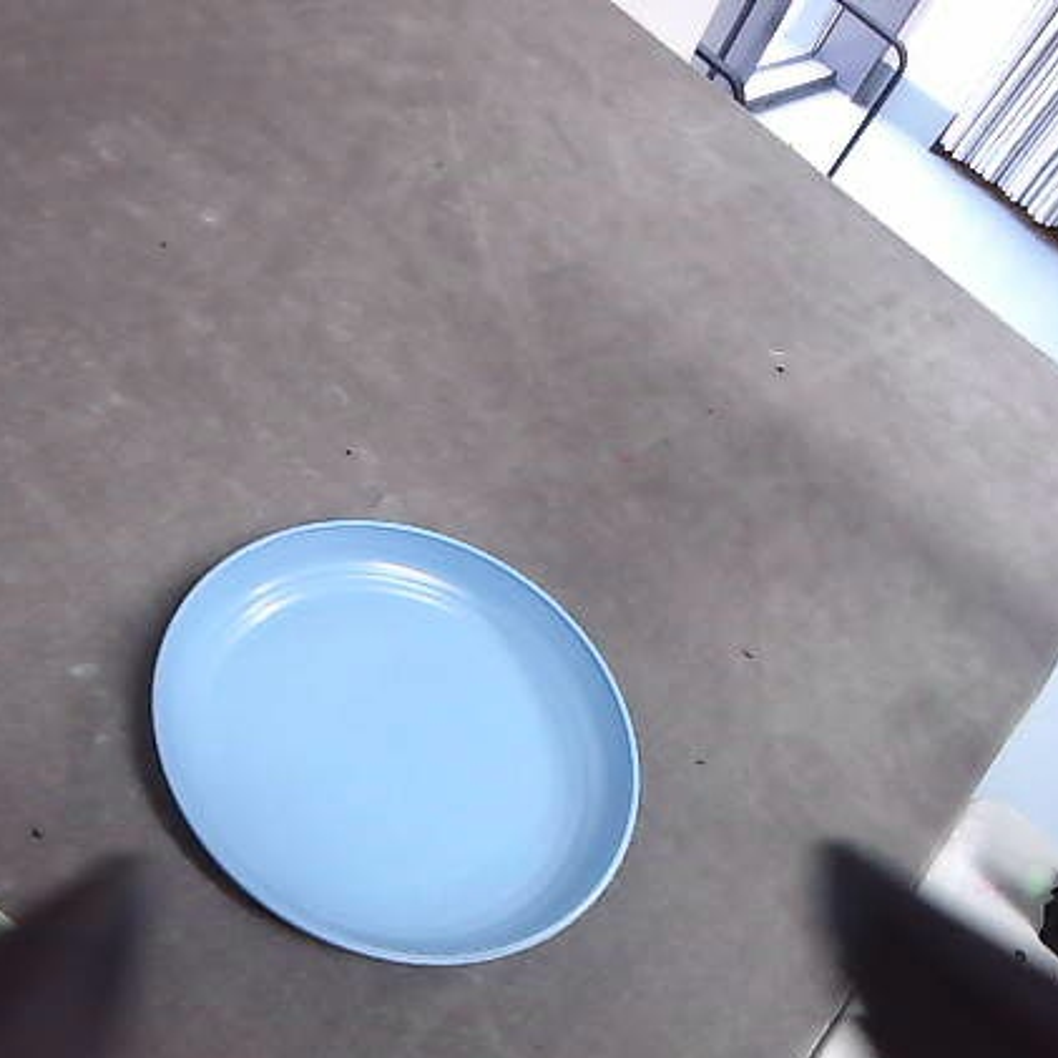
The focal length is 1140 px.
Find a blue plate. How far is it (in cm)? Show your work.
Position in the image: (398, 740)
Edges: (219, 565), (573, 918)
Apparent size = √((573 - 219)² + (918 - 565)²) = 500 px
Real size ≈ 19.9 cm
Distance from the camera = focal length · real size / apparent size = 1140 · 19.9 / 500 = 45.4 cm
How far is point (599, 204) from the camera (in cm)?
80.9
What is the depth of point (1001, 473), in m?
0.79
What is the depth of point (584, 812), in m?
0.47
